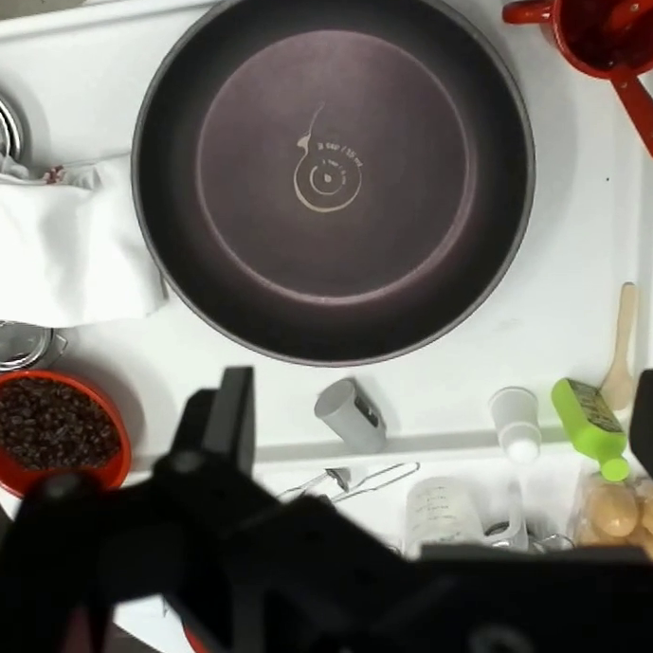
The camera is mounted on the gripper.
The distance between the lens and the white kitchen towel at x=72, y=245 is 0.598 meters.
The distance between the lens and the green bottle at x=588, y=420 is 0.574 meters.
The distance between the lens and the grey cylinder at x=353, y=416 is 0.643 meters.
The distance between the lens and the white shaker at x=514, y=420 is 0.619 meters.
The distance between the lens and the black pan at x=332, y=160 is 0.583 meters.
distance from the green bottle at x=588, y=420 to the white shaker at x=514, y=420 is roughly 0.066 meters
